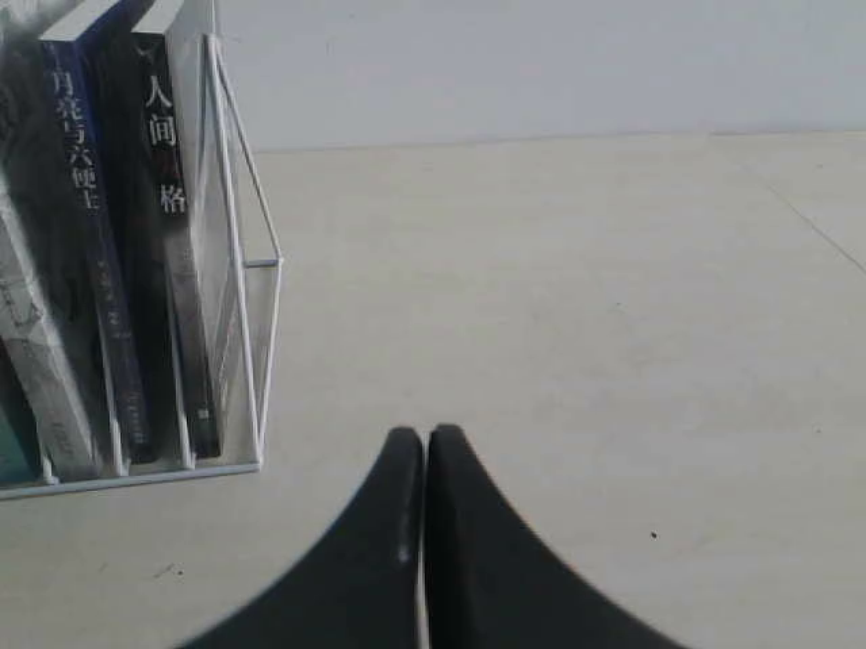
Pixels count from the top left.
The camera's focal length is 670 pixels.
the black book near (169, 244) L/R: left
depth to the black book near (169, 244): 27.2 cm
